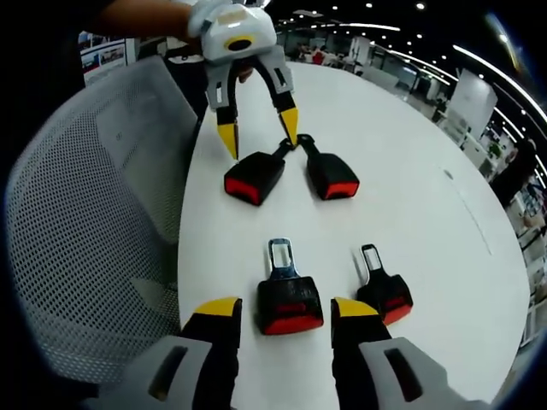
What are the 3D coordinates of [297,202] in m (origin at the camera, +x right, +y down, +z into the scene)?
(0.022, -0.011, 0.223)

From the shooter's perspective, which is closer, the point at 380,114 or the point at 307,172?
the point at 307,172

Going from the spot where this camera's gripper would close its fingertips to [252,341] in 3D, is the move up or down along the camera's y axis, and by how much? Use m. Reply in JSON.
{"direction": "down", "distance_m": 0.050}

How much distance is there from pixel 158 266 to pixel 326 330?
7.28 inches

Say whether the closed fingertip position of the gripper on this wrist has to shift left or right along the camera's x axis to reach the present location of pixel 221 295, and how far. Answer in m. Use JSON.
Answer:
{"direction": "left", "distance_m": 0.057}

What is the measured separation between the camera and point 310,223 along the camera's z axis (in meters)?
0.206

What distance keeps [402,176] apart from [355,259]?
223 millimetres

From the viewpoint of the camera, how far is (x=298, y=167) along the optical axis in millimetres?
264

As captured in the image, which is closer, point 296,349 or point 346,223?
point 296,349

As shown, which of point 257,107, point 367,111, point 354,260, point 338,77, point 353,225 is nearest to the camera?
point 354,260

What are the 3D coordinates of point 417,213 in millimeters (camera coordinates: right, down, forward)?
(227, 2, 235)

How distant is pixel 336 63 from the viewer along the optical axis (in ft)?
11.289

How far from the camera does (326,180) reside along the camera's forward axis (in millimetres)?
209

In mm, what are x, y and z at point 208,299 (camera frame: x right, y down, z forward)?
(-66, 81, 145)

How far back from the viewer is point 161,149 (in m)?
0.218

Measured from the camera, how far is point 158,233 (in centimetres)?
18.2

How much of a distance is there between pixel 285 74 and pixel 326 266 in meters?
0.224

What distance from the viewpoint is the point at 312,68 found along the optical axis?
1024 mm

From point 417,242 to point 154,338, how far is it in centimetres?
33.3

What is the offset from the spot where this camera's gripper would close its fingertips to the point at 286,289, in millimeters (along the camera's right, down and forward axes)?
(2, 0, 8)

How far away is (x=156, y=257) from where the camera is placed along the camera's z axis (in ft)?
0.541

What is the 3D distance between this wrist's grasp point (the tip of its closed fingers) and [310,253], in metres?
0.068

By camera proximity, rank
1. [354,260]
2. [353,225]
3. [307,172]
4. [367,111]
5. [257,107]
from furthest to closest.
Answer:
[367,111], [257,107], [307,172], [353,225], [354,260]

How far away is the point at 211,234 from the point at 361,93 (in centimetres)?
90.9

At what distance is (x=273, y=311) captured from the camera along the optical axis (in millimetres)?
122

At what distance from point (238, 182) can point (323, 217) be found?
107 millimetres

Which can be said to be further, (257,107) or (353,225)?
(257,107)
